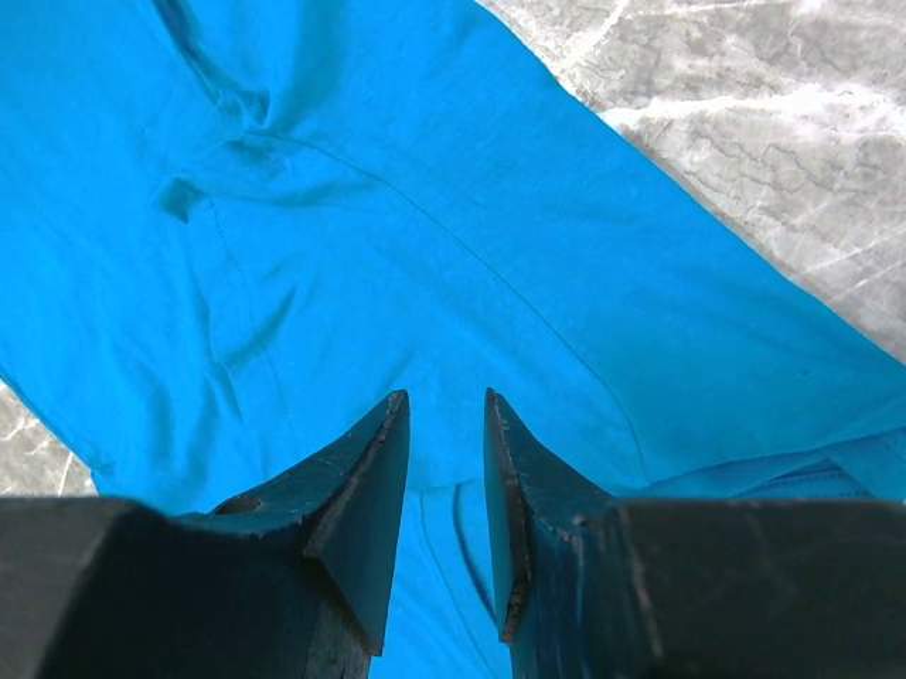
Prompt: distance gripper fingertips→the cloth located at (288, 211)? Tell me briefly.
Response: Around 13.8 centimeters to the cloth located at (288, 211).

